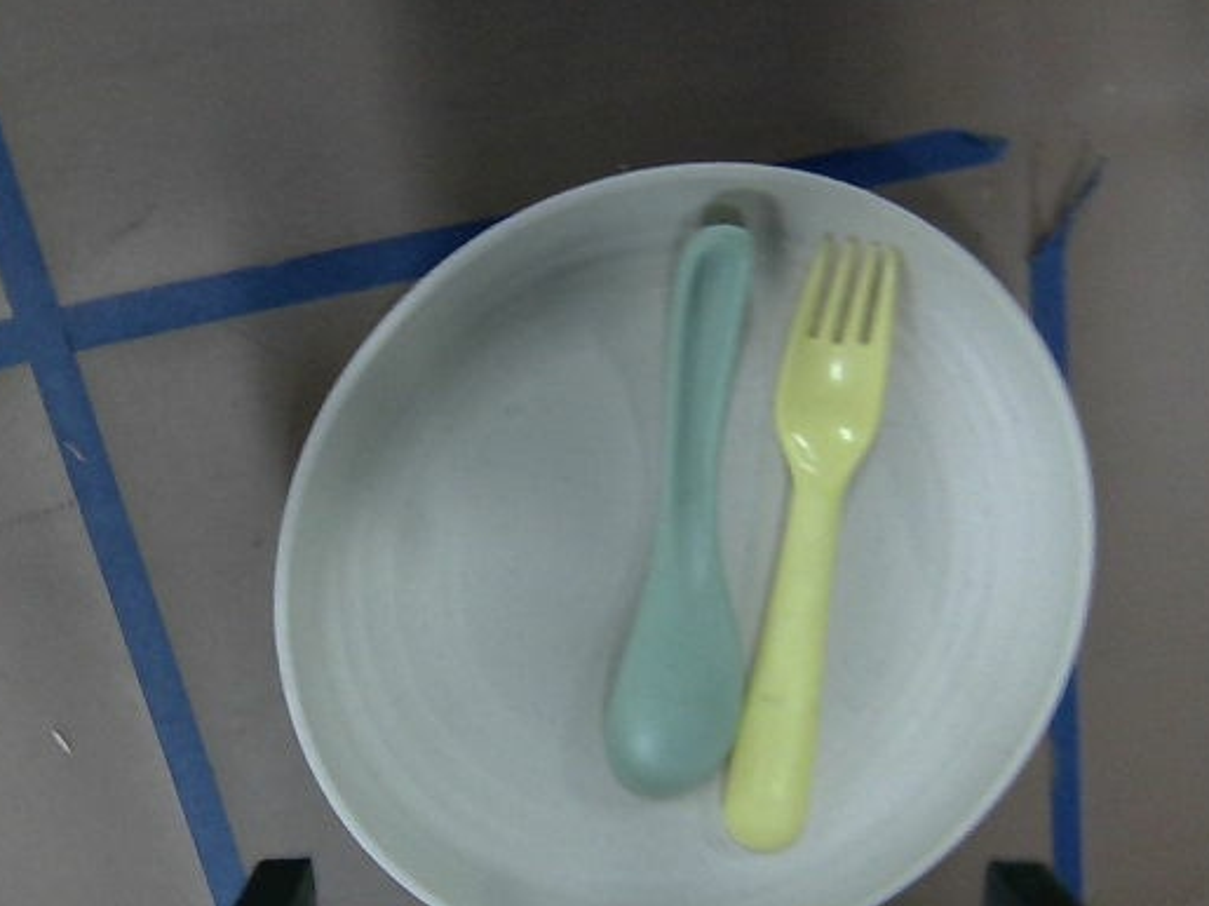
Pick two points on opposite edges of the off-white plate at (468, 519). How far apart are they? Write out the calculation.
Physical size: about 20.0 cm
Edges: (278, 566), (1090, 566)
Size in pixels = 1090 - 278 = 812 px
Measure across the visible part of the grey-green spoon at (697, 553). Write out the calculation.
Physical size: about 14.6 cm
Edges: (660, 794), (747, 233)
Size in pixels = sqrt((747 - 660)^2 + (794 - 233)^2) = 568 px
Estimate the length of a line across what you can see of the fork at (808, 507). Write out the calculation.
Physical size: about 15.8 cm
Edges: (746, 846), (858, 243)
Size in pixels = sqrt((858 - 746)^2 + (846 - 243)^2) = 613 px
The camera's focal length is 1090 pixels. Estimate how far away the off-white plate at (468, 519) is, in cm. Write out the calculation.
Distance = focal length * physical size / size in pixels = 1090 * 20.0 / 812 = 26.8 cm
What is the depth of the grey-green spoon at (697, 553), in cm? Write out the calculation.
Distance = focal length * physical size / size in pixels = 1090 * 14.6 / 568 = 28.0 cm
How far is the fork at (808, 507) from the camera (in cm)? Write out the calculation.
Distance = focal length * physical size / size in pixels = 1090 * 15.8 / 613 = 28.1 cm
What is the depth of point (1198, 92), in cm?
26.9
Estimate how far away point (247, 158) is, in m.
0.238
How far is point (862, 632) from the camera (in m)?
0.299
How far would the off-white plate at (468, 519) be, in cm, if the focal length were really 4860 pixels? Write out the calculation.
Distance = focal length * physical size / size in pixels = 4860 * 20.0 / 812 = 119.7 cm
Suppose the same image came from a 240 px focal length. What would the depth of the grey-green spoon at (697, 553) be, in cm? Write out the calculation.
Distance = focal length * physical size / size in pixels = 240 * 14.6 / 568 = 6.2 cm
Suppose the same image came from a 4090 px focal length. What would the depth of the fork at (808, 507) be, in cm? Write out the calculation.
Distance = focal length * physical size / size in pixels = 4090 * 15.8 / 613 = 105.4 cm
